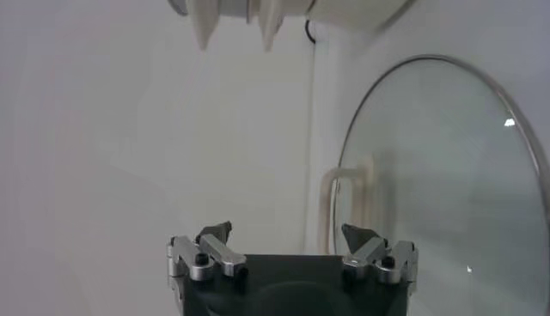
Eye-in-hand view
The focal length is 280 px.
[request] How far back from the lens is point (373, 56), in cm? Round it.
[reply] 31 centimeters
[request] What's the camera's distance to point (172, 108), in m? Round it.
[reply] 0.57 meters
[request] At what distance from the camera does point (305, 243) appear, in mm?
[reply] 554 millimeters
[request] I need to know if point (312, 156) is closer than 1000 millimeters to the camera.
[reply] yes
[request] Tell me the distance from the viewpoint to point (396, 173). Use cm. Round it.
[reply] 26 centimeters
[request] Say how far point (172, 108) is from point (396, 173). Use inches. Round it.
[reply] 18 inches
